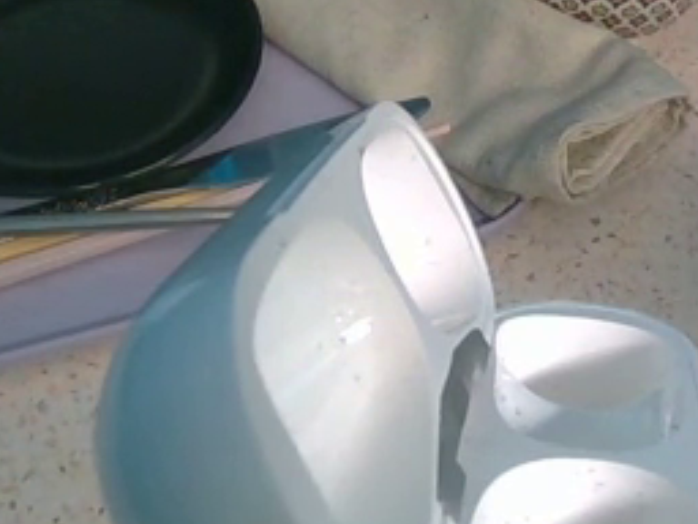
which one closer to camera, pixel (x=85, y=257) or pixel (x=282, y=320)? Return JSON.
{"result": "pixel (x=282, y=320)"}
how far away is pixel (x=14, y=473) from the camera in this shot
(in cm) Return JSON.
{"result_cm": 36.8}
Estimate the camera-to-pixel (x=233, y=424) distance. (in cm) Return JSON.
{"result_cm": 6.0}
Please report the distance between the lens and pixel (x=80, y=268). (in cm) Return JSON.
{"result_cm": 40.8}
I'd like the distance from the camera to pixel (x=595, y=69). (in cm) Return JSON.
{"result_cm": 40.5}
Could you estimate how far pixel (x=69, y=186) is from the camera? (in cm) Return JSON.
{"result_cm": 41.1}
